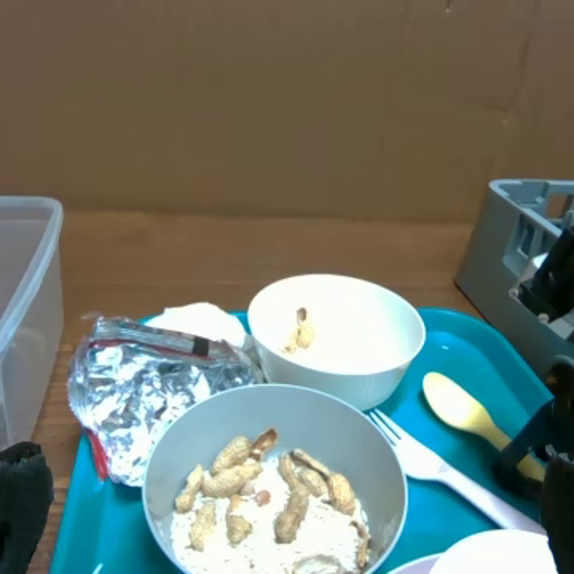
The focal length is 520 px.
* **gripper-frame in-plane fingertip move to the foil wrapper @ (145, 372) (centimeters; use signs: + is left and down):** 8.5, 9.8
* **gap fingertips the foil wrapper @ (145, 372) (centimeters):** 21.3
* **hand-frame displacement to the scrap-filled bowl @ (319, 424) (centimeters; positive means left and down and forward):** -1.2, 12.0, 15.2
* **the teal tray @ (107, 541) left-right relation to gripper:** left
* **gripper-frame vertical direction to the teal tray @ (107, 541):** down
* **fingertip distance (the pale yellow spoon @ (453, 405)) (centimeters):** 26.9
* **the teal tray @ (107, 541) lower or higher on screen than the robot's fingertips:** lower
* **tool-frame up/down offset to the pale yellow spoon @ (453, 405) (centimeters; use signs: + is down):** 14.6
